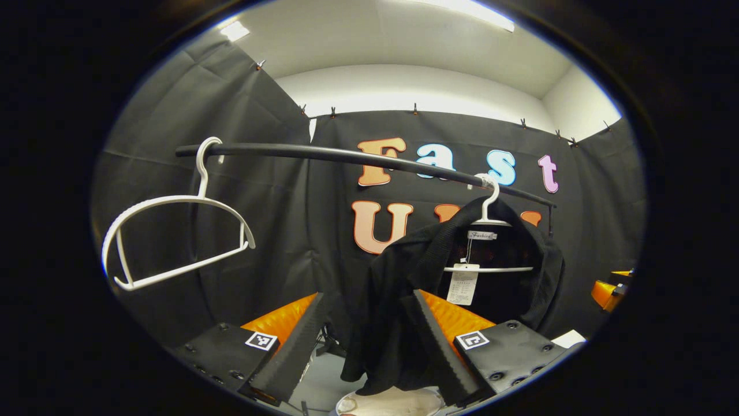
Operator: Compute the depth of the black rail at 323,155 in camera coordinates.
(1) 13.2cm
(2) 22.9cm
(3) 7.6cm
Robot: 2
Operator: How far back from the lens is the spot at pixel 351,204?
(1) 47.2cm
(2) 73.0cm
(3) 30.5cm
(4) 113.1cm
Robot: 4
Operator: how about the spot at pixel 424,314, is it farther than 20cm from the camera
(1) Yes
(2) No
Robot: 2
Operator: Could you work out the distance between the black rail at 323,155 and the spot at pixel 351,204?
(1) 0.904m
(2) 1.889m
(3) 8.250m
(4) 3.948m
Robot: 1
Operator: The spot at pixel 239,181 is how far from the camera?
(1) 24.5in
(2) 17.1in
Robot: 1
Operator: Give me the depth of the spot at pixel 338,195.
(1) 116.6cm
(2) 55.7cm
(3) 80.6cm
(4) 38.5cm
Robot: 1
